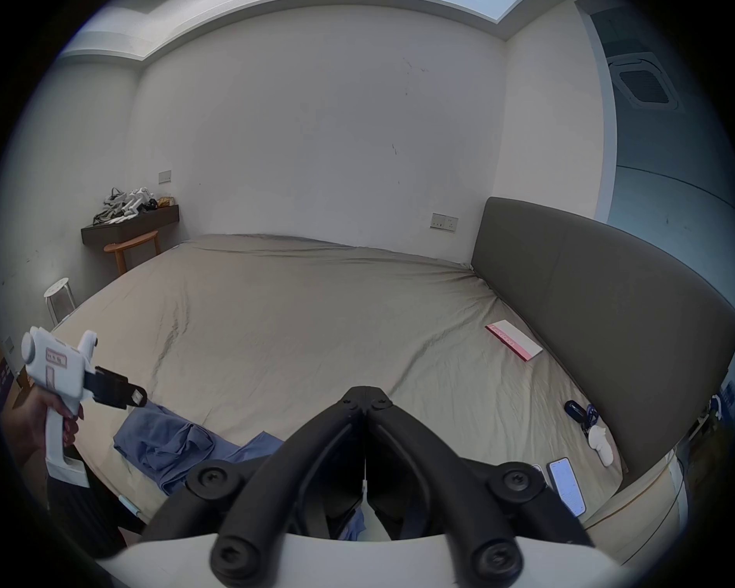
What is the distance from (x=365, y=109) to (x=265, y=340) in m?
1.339

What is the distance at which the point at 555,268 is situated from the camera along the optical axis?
0.639 m

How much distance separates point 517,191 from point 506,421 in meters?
1.156

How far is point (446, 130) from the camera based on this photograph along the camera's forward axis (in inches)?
41.55

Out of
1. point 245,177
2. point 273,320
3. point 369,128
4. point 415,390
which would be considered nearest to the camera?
point 415,390

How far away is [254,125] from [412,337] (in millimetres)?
1548

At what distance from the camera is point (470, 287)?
107.3cm

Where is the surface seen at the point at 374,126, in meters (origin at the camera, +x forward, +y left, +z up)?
(1.066, -0.038, 0.996)

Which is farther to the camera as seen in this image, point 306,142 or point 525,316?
point 306,142

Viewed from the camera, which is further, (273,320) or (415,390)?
(273,320)

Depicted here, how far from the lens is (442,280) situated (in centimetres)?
109.1

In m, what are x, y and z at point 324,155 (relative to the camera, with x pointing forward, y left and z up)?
(1.150, 0.259, 0.838)

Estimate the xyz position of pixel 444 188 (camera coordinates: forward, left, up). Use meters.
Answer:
(1.229, -0.482, 0.665)

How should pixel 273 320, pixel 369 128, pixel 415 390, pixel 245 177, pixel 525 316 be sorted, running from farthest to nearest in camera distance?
pixel 245 177
pixel 369 128
pixel 525 316
pixel 273 320
pixel 415 390

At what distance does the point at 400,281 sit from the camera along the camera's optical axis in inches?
39.50

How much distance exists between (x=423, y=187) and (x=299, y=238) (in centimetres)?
85.7

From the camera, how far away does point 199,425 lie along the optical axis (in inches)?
11.35

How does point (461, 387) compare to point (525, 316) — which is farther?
point (525, 316)

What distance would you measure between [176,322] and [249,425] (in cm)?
44.5

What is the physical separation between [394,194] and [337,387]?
117.0cm

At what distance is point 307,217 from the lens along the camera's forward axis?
1328mm

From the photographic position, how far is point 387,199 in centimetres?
127.6

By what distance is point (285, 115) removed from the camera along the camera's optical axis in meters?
1.016
